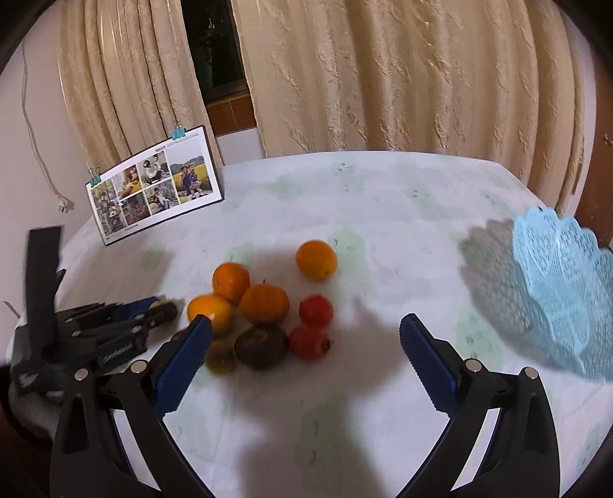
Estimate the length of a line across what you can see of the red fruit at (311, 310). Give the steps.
Real size ≈ 2.6 cm
Endpoints: (299, 310), (333, 310)
Apparent size = 333 - 299 = 34 px
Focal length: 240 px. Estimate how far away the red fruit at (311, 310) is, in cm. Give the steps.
Depth = focal length × real size / apparent size = 240 × 2.6 / 34 = 18.4 cm
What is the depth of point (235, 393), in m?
0.151
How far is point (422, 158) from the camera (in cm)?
38.8
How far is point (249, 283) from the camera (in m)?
0.213
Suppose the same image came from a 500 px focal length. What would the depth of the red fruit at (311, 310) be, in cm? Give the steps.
Depth = focal length × real size / apparent size = 500 × 2.6 / 34 = 38.2 cm
